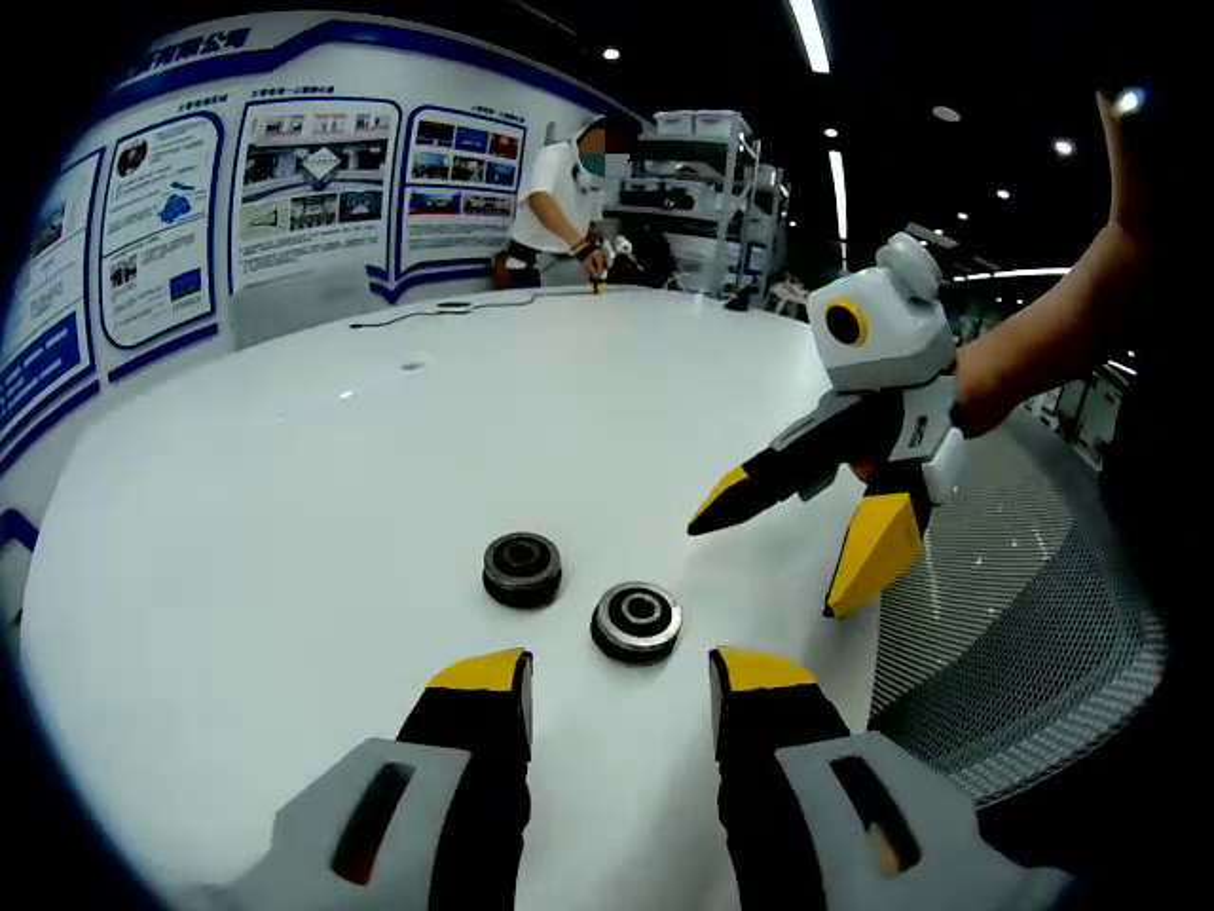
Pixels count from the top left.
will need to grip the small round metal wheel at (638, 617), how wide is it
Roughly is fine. 4 centimetres
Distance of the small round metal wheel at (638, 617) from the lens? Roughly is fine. 18 centimetres
